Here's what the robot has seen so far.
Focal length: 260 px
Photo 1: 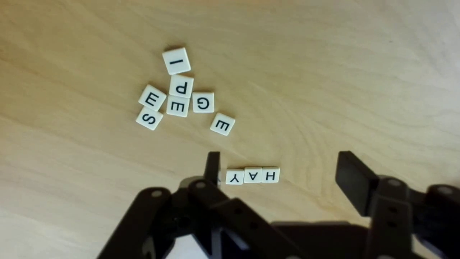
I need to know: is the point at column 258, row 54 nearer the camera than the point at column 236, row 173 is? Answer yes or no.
yes

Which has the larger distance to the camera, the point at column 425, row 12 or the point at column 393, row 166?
the point at column 393, row 166

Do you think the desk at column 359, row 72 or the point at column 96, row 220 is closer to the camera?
the desk at column 359, row 72

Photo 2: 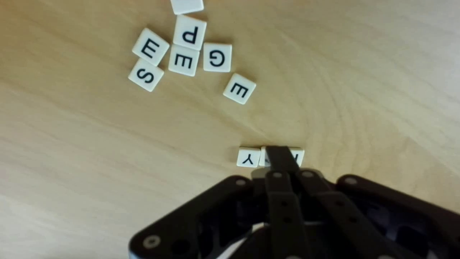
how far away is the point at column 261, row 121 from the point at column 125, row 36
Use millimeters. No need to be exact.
around 115 millimeters

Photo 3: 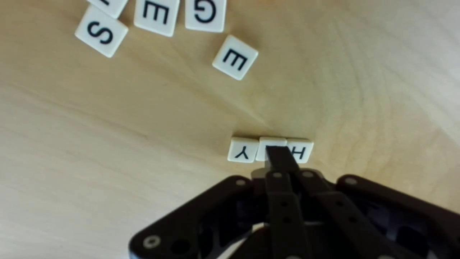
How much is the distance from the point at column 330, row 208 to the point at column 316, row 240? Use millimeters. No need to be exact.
around 13 millimeters

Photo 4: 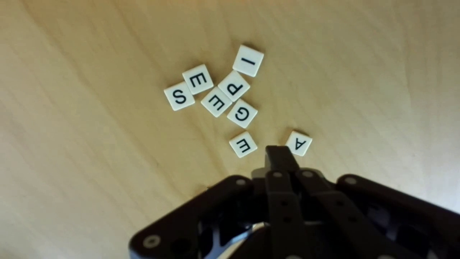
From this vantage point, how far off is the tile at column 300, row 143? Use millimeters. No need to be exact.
around 226 millimeters

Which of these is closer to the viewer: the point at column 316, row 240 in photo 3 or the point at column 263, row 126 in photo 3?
the point at column 316, row 240 in photo 3

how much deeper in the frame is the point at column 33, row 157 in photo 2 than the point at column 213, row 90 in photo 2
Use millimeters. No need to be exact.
around 31 millimeters

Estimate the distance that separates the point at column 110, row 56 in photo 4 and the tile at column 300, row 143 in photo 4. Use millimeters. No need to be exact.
around 166 millimeters

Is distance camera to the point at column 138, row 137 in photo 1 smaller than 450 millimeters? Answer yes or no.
yes

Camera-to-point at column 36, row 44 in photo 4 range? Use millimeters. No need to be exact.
around 192 millimeters

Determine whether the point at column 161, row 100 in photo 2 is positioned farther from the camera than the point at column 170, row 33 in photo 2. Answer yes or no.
yes

